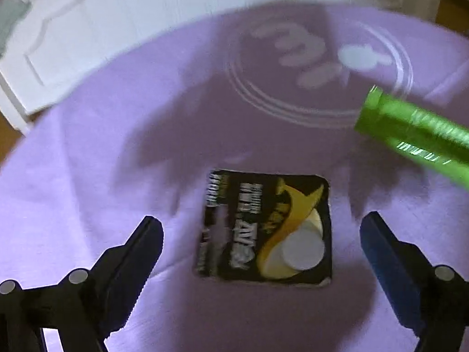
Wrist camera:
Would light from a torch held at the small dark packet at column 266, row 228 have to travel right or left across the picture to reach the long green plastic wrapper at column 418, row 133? Right.
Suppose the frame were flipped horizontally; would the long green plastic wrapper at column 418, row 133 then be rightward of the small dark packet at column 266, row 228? No.
